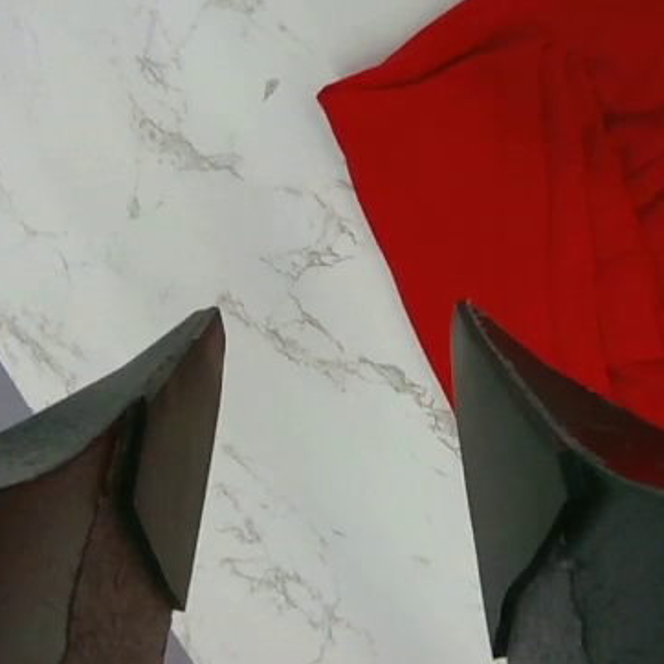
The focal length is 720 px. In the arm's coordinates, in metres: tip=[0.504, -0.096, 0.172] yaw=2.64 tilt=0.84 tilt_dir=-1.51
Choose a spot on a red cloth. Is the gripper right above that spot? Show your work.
Red cloth: at (648, 149)
Where the gripper would land: (532, 219)
Gap right in the image ≈ 0.038 m
Gap up in the image ≈ 0.028 m
Image right, in the arm's axes = (cos(yaw), sin(yaw)) = (cos(2.64), sin(2.64)) = (-0.877, 0.481)
Image up, in the arm's axes = (-sin(yaw), cos(yaw)) = (-0.481, -0.877)
Move = gap right * image right + gap up * image up = 0.038 * (-0.877, 0.481) + 0.028 * (-0.481, -0.877) = (-0.047, -0.006) m
Goal = tip + move = (0.504, -0.096) + (-0.047, -0.006) = (0.457, -0.102) m
Distance to move = sqrt((-0.047)^2 + (-0.006)^2) = 0.047 m
Lined up (within 0.02 m)? 0.047 >= 0.02, so no
